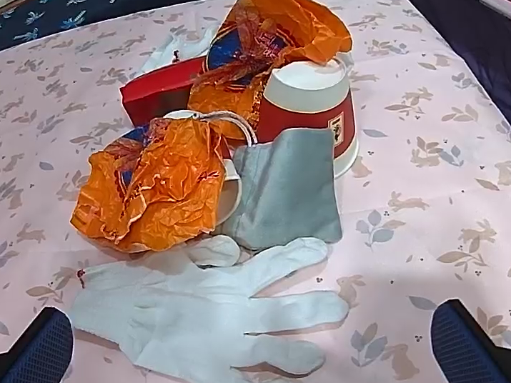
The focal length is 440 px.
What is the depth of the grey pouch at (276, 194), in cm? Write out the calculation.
Physical span ≈ 6.5 cm
Edges: (272, 142), (281, 244)
Span in pixels = √((281 - 272)² + (244 - 142)²) = 102 px
Depth = focal length × physical span / span in pixels = 440 × 6.5 / 102 = 28.0 cm
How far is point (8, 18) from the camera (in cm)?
71.2
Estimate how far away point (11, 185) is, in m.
0.361
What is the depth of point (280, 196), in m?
0.276
